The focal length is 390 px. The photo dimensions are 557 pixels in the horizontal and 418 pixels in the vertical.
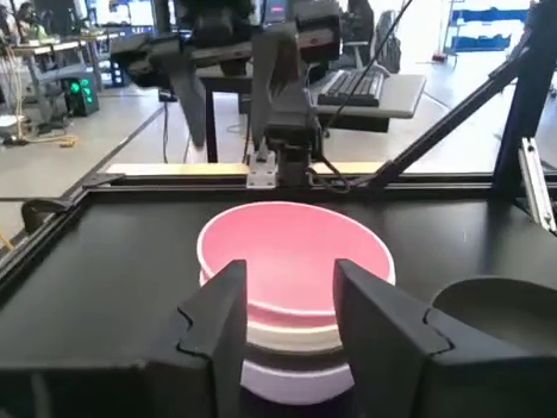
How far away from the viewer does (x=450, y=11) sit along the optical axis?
4595 millimetres

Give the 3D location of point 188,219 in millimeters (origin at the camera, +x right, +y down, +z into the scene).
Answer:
(-146, 17, 615)

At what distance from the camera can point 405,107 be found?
99.8 centimetres

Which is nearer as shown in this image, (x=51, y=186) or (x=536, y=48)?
(x=536, y=48)

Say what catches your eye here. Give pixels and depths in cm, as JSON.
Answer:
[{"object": "lavender bowl", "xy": [292, 378], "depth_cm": 25.8}, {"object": "pink bowl", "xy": [295, 260], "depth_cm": 36.5}, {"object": "white bowl", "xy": [290, 336], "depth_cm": 24.4}]

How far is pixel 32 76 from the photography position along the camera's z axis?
13.438 ft

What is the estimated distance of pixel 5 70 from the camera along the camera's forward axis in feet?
13.236

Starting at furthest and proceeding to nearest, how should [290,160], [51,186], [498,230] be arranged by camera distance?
[51,186] → [290,160] → [498,230]

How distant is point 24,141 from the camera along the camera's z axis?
12.437 ft

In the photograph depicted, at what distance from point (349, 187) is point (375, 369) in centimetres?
61.6

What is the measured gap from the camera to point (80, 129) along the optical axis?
423.0cm

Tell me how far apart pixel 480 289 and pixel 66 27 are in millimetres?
5452

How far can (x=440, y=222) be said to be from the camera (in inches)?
23.82

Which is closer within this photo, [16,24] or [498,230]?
[498,230]

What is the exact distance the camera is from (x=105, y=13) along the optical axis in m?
5.075

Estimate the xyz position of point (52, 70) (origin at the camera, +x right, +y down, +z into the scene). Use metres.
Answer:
(-2.730, -1.670, 4.483)

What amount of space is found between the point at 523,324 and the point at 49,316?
0.479 m

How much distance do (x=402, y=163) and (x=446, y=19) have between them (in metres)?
4.833
